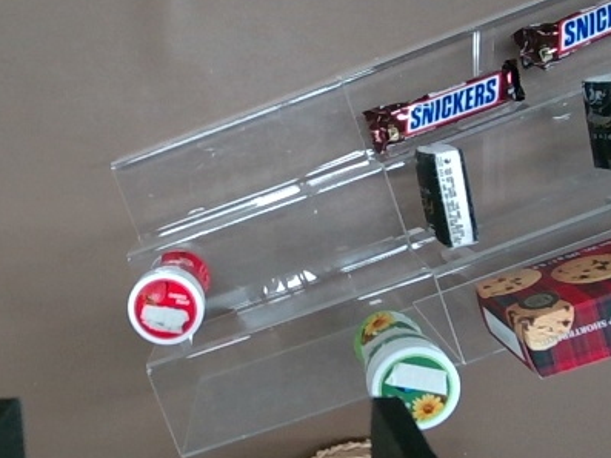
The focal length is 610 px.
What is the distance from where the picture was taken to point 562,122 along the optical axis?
1.917 ft

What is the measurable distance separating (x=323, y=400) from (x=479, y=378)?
190 millimetres

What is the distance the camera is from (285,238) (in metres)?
0.59

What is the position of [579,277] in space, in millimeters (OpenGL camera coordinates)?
(174, -30, -417)

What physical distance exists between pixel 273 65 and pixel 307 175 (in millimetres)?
108

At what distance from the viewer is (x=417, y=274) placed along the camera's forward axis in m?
0.57

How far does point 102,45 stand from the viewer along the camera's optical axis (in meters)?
0.55

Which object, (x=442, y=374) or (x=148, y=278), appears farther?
(x=148, y=278)

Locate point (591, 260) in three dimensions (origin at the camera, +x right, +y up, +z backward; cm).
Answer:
(19.1, -2.0, -43.9)

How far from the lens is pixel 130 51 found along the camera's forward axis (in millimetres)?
548

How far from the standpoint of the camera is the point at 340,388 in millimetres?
514

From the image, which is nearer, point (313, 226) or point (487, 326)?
point (487, 326)

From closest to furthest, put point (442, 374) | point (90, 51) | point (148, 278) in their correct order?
point (442, 374)
point (148, 278)
point (90, 51)

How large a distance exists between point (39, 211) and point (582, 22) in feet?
1.64

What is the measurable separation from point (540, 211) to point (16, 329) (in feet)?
1.70

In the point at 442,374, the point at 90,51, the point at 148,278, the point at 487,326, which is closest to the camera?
the point at 442,374

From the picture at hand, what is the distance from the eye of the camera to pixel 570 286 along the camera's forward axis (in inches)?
16.09

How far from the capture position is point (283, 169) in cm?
57.6

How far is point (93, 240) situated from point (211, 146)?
0.15 metres

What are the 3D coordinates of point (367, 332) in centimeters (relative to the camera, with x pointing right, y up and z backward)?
(4.1, -7.0, -42.4)

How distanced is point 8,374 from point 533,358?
0.48m

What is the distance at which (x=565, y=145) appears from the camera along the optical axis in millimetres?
591

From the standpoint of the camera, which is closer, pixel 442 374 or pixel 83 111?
pixel 442 374
